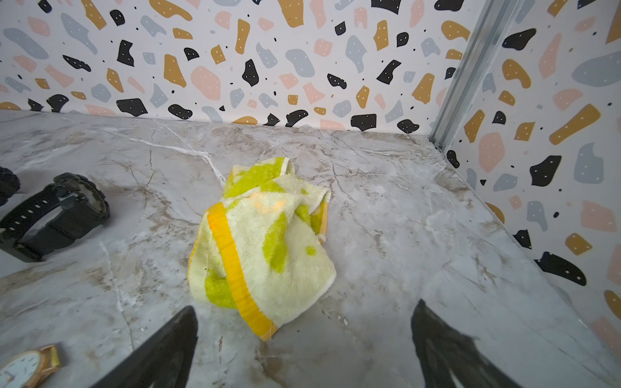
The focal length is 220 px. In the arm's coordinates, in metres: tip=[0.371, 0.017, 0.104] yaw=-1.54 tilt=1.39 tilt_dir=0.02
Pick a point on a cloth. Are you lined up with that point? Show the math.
Cloth: at (259, 265)
Where the gripper would land if lowered straight down: (298, 383)
Gap right in the image: about -0.033 m
Gap up in the image: about 0.053 m
Image right, in the arm's axes = (cos(yaw), sin(yaw)) = (cos(-1.54), sin(-1.54)) = (0.031, -1.000)
Image up, in the arm's axes = (-sin(yaw), cos(yaw)) = (1.000, 0.031)
Move = gap right * image right + gap up * image up = -0.033 * (0.031, -1.000) + 0.053 * (1.000, 0.031) = (0.052, 0.035) m
New position = tip + move = (0.371, 0.017) + (0.052, 0.035) = (0.423, 0.052) m
Distance to move = sqrt(0.052^2 + 0.035^2) = 0.063 m
Lined up (within 0.02 m)? 0.063 >= 0.02, so no
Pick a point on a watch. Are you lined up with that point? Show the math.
Watch: at (72, 193)
Where the gripper would land if lowered straight down: (298, 383)
Gap right in the image: about -0.224 m
Gap up in the image: about 0.116 m
Image right, in the arm's axes = (cos(yaw), sin(yaw)) = (cos(-1.54), sin(-1.54)) = (0.031, -1.000)
Image up, in the arm's axes = (-sin(yaw), cos(yaw)) = (1.000, 0.031)
Move = gap right * image right + gap up * image up = -0.224 * (0.031, -1.000) + 0.116 * (1.000, 0.031) = (0.109, 0.228) m
New position = tip + move = (0.371, 0.017) + (0.109, 0.228) = (0.480, 0.245) m
Distance to move = sqrt(0.109^2 + 0.228^2) = 0.253 m
Lined up (within 0.02 m)? 0.253 >= 0.02, so no
